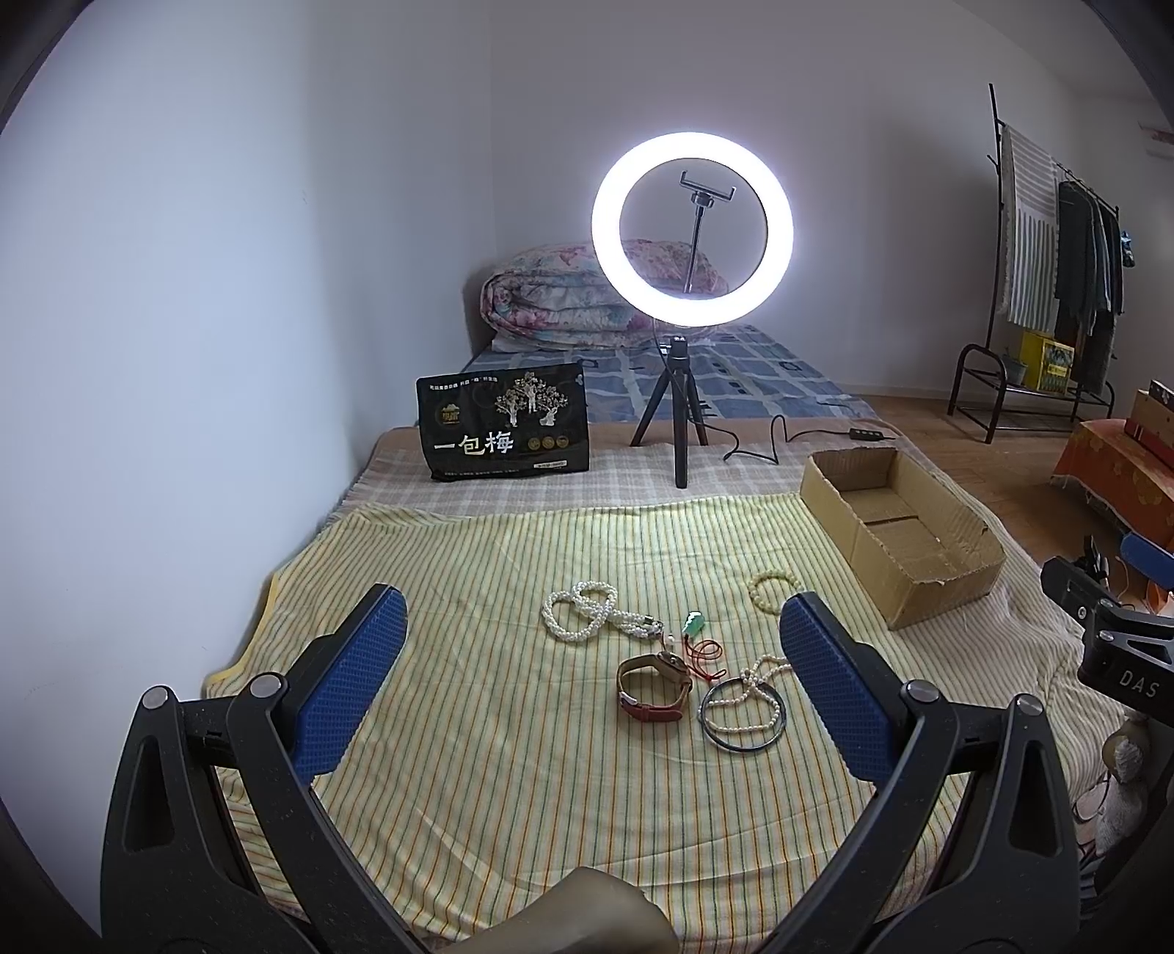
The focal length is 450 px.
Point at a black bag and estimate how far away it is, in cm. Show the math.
Pixel: (515, 422)
Opposite edges: (420, 431), (586, 415)
Apparent size = sqrt((586 - 420)**2 + (431 - 415)**2) = 167 px
True size ~ 23.5 cm
Distance = focal length * true size / apparent size = 450 * 23.5 / 167 = 63.3 cm
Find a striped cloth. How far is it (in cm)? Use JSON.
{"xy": [495, 766], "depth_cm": 26.9}
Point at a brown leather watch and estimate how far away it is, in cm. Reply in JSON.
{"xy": [670, 667], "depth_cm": 32.9}
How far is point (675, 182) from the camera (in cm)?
149.6
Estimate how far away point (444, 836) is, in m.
0.213
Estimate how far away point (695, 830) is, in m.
0.218
